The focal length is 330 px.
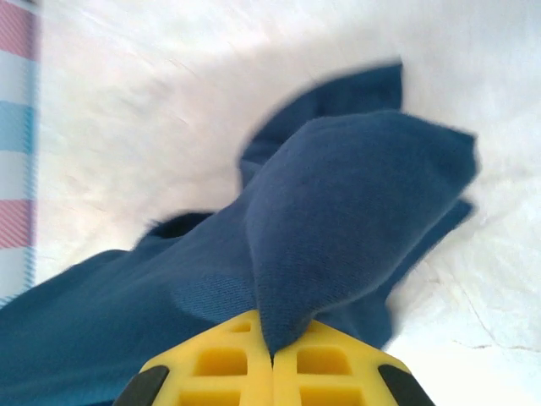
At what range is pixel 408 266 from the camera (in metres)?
0.262

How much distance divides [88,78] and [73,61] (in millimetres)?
52

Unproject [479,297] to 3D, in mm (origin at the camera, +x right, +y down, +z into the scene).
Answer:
(158, 69, 244)

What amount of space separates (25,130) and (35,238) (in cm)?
20.6

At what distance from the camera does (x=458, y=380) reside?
0.251m

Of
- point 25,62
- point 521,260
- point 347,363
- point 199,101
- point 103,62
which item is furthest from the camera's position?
point 25,62

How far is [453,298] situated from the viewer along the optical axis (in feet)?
0.828

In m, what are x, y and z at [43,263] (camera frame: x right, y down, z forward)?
(-0.376, 0.100, 0.554)

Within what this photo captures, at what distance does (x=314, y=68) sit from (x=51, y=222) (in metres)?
0.487

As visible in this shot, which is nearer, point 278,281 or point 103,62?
point 278,281

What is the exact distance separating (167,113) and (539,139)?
1.188 ft

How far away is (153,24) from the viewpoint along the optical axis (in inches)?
16.40

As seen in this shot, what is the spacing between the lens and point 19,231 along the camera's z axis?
0.606 m

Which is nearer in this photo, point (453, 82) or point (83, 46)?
point (453, 82)

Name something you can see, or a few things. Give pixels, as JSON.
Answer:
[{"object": "blue shirt", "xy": [338, 228]}]

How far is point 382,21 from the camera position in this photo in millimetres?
277

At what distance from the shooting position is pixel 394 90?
0.886ft

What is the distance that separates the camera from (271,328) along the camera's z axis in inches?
2.96
